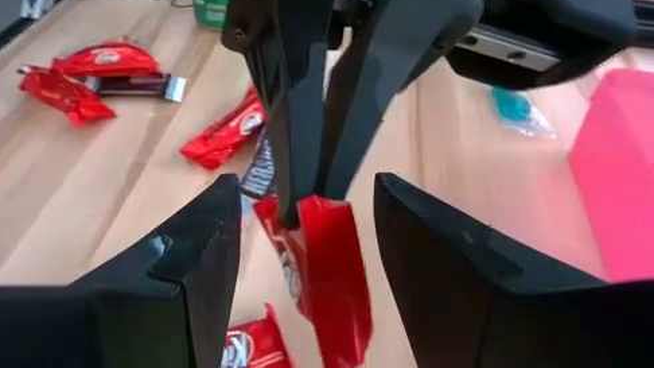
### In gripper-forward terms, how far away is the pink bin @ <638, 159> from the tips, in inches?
About 4.7 inches, forward only.

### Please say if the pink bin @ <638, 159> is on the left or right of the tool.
The pink bin @ <638, 159>? right.

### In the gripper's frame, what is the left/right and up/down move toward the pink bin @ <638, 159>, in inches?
You'd move 7.3 inches right and 1.8 inches down.

